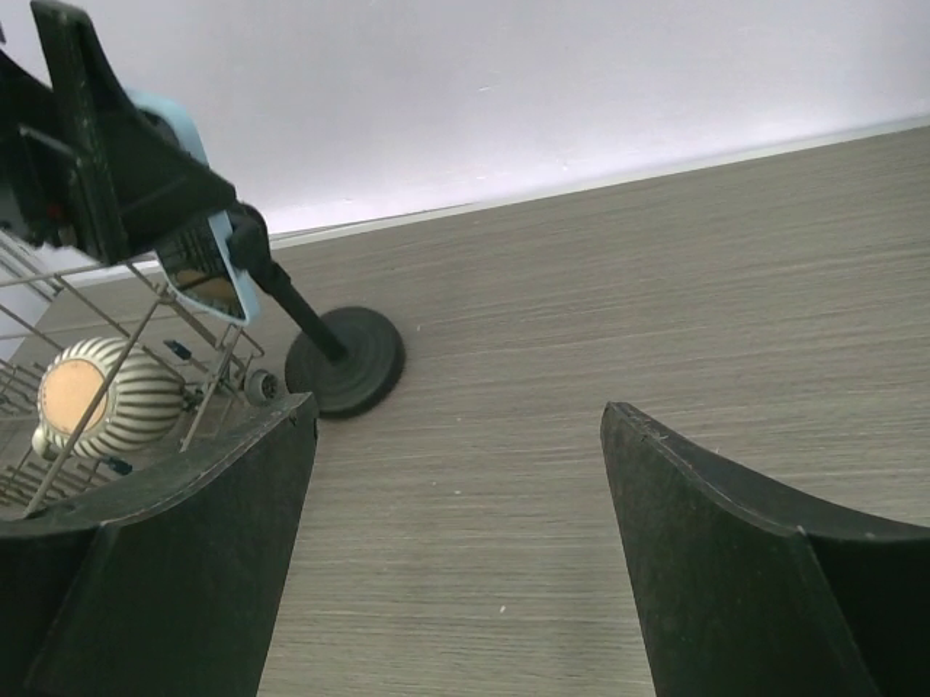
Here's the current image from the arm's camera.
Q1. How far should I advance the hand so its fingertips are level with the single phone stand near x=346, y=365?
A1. Around 9.1 in to go.

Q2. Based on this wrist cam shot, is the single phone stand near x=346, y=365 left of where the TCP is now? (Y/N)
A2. Y

